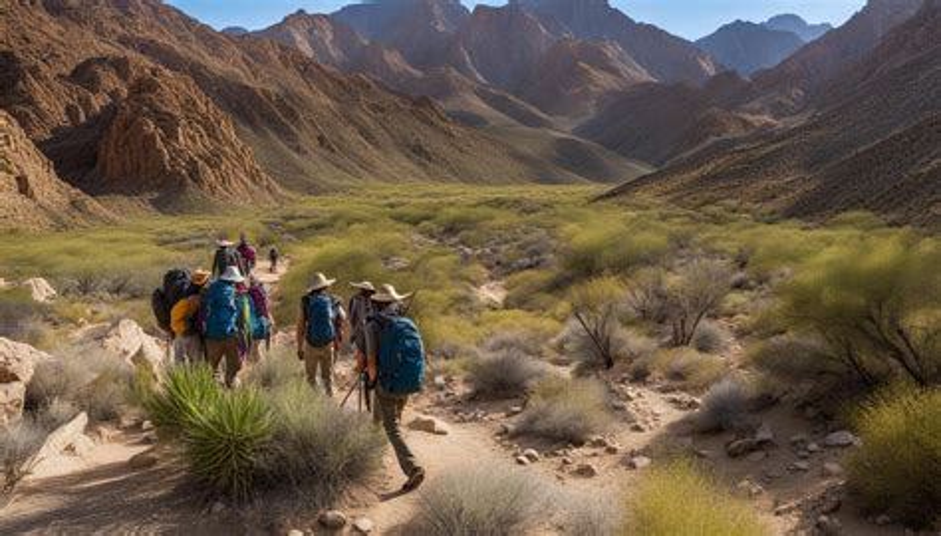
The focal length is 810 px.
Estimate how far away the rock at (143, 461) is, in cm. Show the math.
Endpoints: (129, 467), (157, 455)
Physical size ≈ 33.7 cm
Apparent size = √((157 − 129)² + (467 − 455)²) = 30 px
Depth = focal length × physical size / apparent size = 810 × 33.7 / 30 = 909.9 cm
